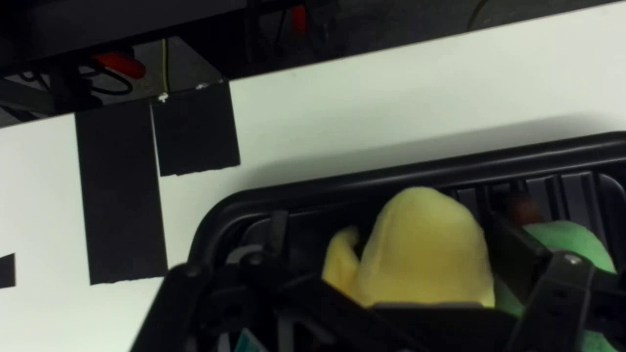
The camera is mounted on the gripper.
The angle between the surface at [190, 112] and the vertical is 89 degrees.
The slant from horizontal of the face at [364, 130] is 0 degrees.
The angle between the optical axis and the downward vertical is 7 degrees.
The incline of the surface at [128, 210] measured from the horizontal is 0 degrees.
